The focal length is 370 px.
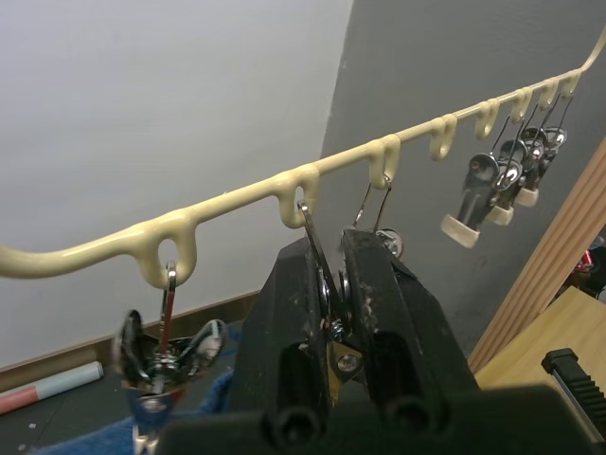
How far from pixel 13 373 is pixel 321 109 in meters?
0.930

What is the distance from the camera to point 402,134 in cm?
14.7

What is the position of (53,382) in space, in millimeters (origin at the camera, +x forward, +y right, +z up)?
(856, -584, -354)

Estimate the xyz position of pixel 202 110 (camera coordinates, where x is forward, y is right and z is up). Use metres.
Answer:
(0.735, -0.204, 0.235)

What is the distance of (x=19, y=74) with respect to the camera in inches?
21.45

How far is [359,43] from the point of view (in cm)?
84.3

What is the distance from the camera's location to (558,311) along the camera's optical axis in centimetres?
46.4

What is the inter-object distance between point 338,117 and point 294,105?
5.20 inches

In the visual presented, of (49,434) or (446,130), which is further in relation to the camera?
(49,434)

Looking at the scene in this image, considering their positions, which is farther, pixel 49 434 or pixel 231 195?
pixel 49 434

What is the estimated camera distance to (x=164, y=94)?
67.8 centimetres

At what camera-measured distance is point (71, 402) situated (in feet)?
2.790

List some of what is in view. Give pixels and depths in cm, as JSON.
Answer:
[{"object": "metal clip", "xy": [311, 233], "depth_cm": 10.6}]

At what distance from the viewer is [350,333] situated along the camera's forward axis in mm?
83

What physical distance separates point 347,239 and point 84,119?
26.92 inches

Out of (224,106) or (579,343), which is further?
(224,106)

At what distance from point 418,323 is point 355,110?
2.902 ft

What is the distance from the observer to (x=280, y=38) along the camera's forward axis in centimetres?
74.5
